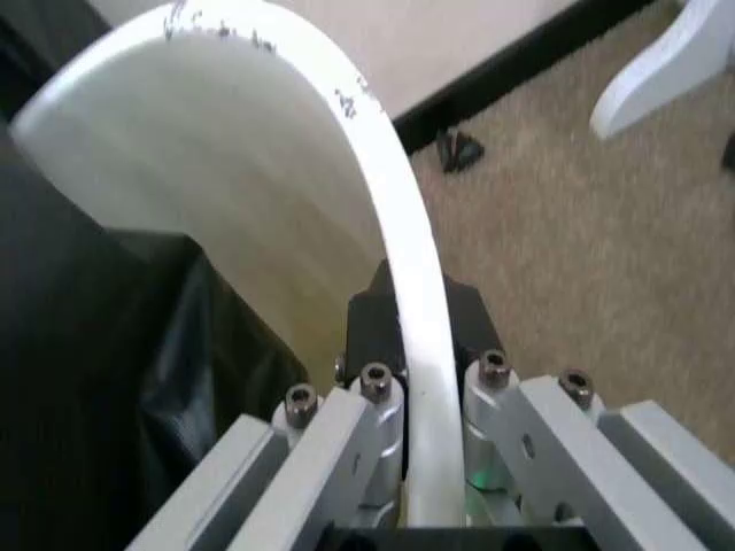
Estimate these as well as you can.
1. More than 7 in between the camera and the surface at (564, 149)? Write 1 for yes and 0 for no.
1
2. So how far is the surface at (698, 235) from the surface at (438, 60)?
11.7 in
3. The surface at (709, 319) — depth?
13.0 in
